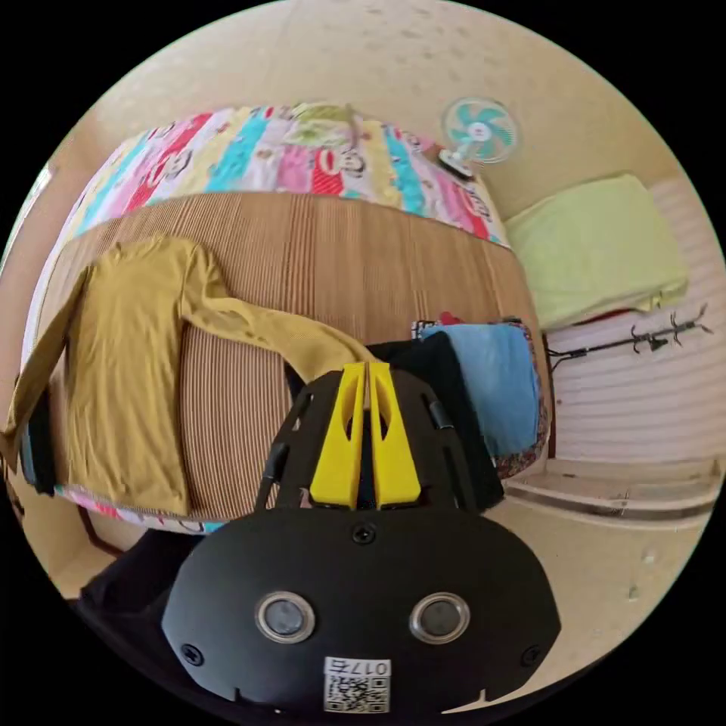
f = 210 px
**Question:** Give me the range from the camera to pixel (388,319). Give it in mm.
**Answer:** 554 mm

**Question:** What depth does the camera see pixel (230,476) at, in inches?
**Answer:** 15.5 in

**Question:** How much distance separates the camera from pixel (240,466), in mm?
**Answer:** 405 mm

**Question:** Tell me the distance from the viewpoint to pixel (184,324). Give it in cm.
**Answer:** 38.9 cm

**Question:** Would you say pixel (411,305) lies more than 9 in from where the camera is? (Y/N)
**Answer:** Y

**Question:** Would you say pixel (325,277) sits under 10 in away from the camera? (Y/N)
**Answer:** N

